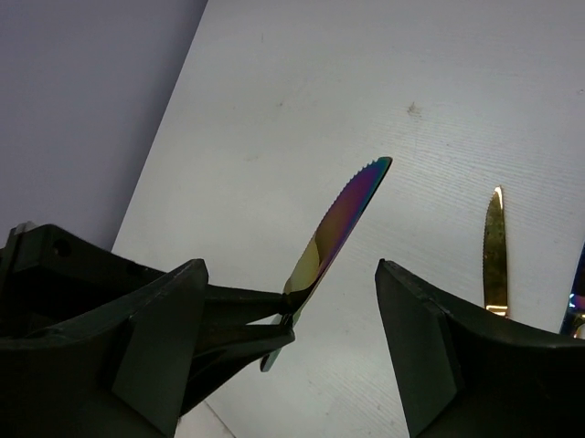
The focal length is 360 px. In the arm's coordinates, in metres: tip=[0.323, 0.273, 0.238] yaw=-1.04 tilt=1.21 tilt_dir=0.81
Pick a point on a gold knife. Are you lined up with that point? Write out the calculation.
Gold knife: pixel (494, 233)
Where the gripper would land if lowered vertically: (313, 271)
Gap right in the picture: about 0.052 m
Gap up in the picture: about 0.049 m
Picture right, in the arm's axes = (cos(yaw), sin(yaw)) = (cos(-1.04), sin(-1.04)) = (0.506, -0.862)
Picture up, in the arm's axes = (-sin(yaw), cos(yaw)) = (0.862, 0.506)
Move = gap right * picture right + gap up * picture up = 0.052 * (0.506, -0.862) + 0.049 * (0.862, 0.506) = (0.069, -0.020) m
Target = tip + move = (0.323, 0.273) + (0.069, -0.020) = (0.392, 0.253) m
Length of the move = sqrt(0.069^2 + (-0.020)^2) = 0.072 m
Lined up (within 0.02 m)? 0.072 >= 0.02, so no
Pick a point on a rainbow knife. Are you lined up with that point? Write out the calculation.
Rainbow knife: pixel (324, 244)
Where the gripper would land if lowered vertically: (313, 271)
Gap right in the picture: about 0.008 m
Gap up in the picture: about 0.010 m
Picture right, in the arm's axes = (cos(yaw), sin(yaw)) = (cos(-1.04), sin(-1.04)) = (0.506, -0.862)
Picture up, in the arm's axes = (-sin(yaw), cos(yaw)) = (0.862, 0.506)
Move = gap right * picture right + gap up * picture up = 0.008 * (0.506, -0.862) + 0.010 * (0.862, 0.506) = (0.013, -0.002) m
Target = tip + move = (0.323, 0.273) + (0.013, -0.002) = (0.336, 0.271) m
Length of the move = sqrt(0.013^2 + (-0.002)^2) = 0.013 m
Lined up (within 0.02 m)? 0.013 < 0.02, so yes
